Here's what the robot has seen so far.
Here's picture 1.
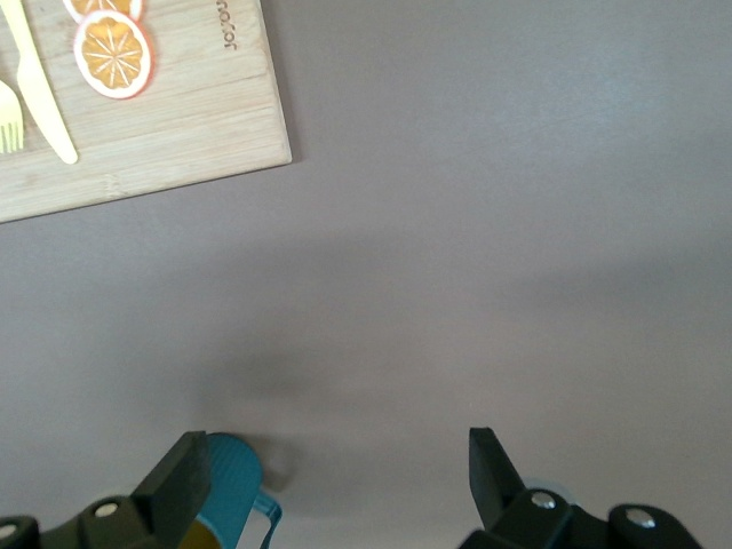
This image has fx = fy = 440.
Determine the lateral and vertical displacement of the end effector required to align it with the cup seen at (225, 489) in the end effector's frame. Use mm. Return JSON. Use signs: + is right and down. {"right_mm": -98, "down_mm": 125}
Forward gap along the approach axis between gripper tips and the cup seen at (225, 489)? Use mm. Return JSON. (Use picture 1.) {"value_mm": 163}
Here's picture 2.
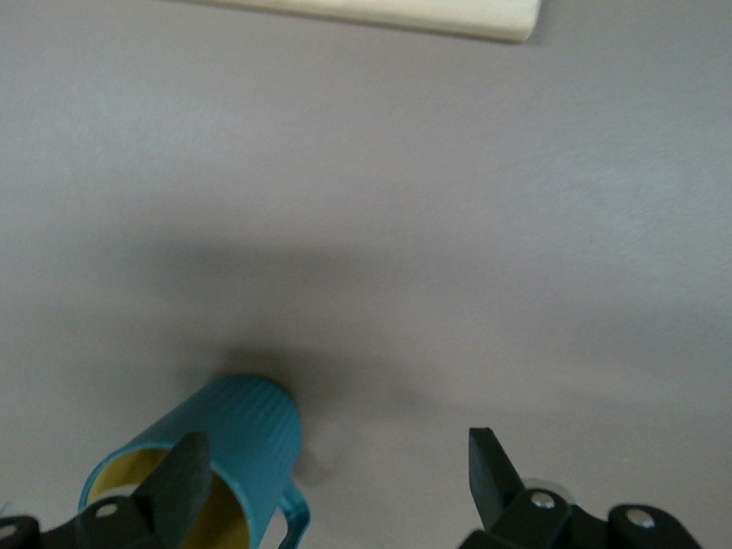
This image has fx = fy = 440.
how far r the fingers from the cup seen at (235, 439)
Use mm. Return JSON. {"value_mm": 71}
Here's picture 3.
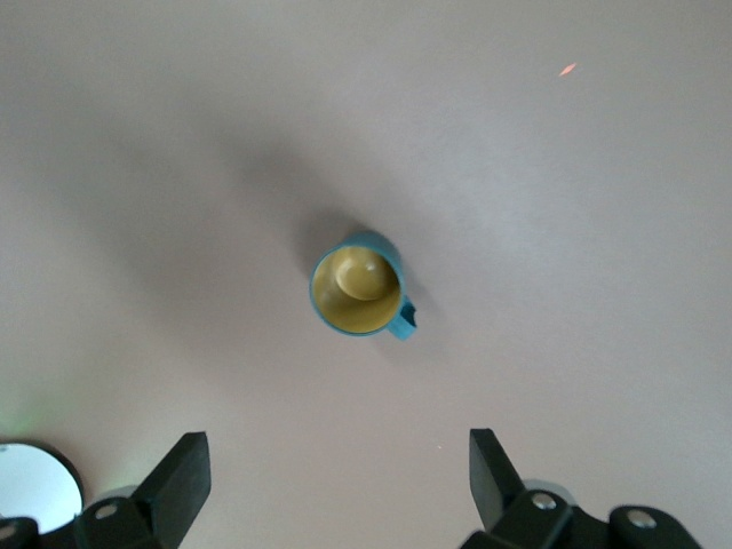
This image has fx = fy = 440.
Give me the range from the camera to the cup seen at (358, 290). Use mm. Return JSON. {"value_mm": 462}
